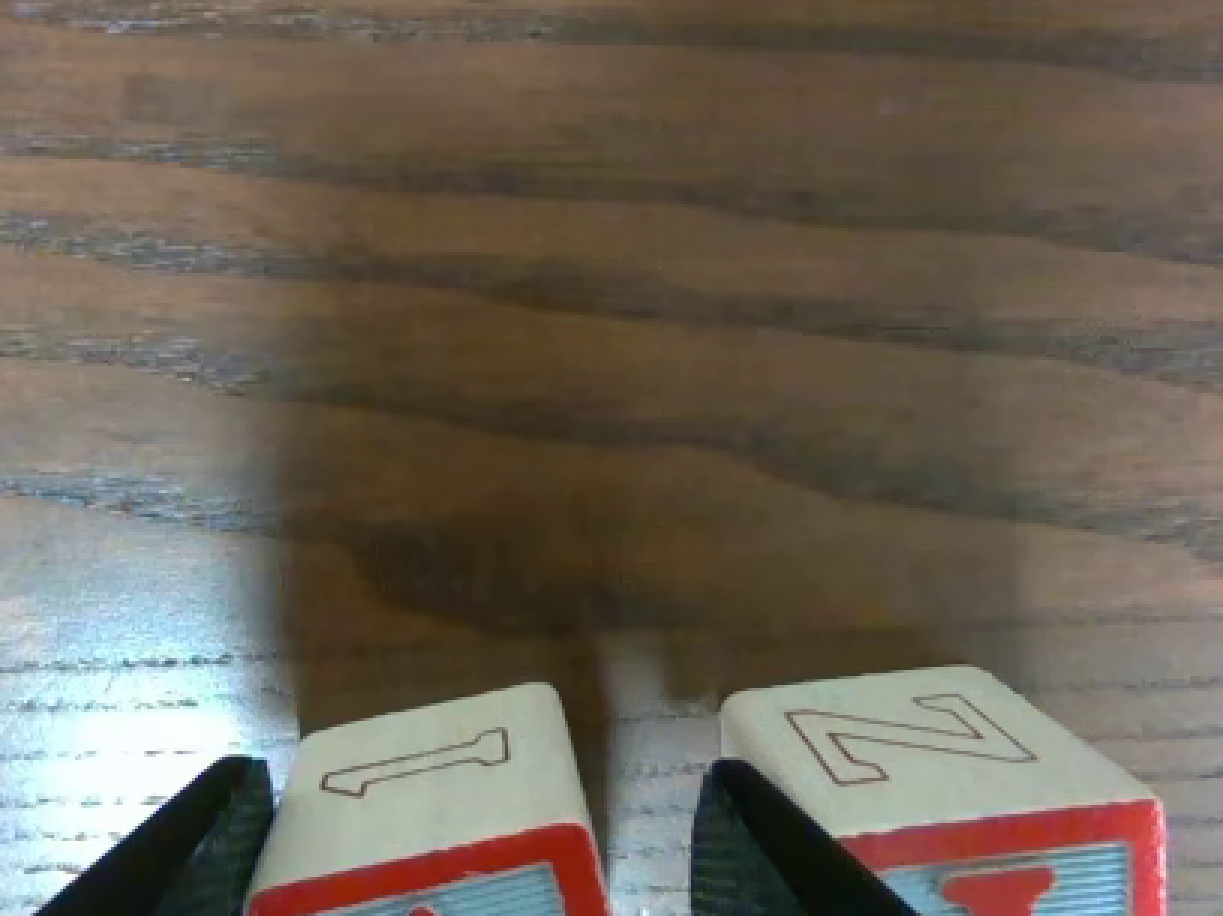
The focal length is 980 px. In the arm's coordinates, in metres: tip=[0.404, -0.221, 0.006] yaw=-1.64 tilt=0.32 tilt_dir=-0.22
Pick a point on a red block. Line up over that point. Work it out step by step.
Red block: at (422, 773)
Where the gripper would land: (466, 809)
Offset right in the picture ≈ -0.004 m
Offset up in the picture ≈ 0.005 m
Picture right, in the arm's axes = (cos(yaw), sin(yaw)) = (cos(-1.64), sin(-1.64)) = (-0.069, -0.998)
Picture up, in the arm's axes = (-sin(yaw), cos(yaw)) = (0.998, -0.069)
Move = offset right × picture right + offset up × picture up = -0.004 × (-0.069, -0.998) + 0.005 × (0.998, -0.069) = (0.005, 0.004) m
Goal = tip + move = (0.404, -0.221) + (0.005, 0.004) = (0.409, -0.217) m
Length of the move = √(0.005² + 0.004²) = 0.006 m
Lined up to begin with (within 0.02 m)? 0.006 < 0.02, so yes
